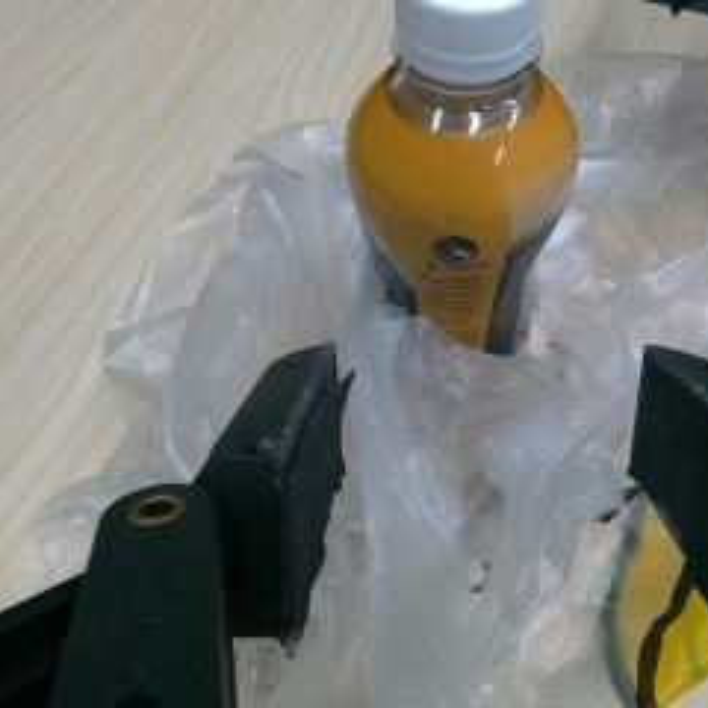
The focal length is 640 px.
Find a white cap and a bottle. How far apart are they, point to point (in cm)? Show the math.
White cap: pixel (467, 39), depth ~ 12.4 cm
Bottle: pixel (461, 131), depth ~ 14.1 cm
Offset across the image ~ 1.2 cm
Depth offset = 14.1 - 12.4 = 1.7 cm
Total distance = sqrt(offset across the image**2 + depth offset**2) = sqrt(1.2**2 + 1.7**2) = 2.1 cm
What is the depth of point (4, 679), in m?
0.061
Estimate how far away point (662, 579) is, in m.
0.210
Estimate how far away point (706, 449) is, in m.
0.083
